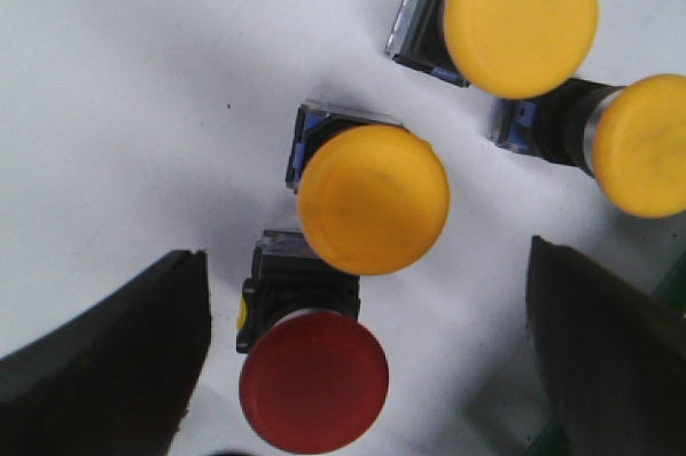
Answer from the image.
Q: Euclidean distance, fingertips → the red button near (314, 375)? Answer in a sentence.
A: It measures 38 mm.
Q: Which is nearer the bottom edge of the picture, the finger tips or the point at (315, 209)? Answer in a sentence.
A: The finger tips are nearer the bottom of the picture than the point at (315, 209).
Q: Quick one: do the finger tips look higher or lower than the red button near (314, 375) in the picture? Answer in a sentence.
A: The finger tips are higher in the picture.
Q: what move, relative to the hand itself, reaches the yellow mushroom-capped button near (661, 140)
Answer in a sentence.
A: Shift 77 mm to the right, 24 mm up and 42 mm forward.
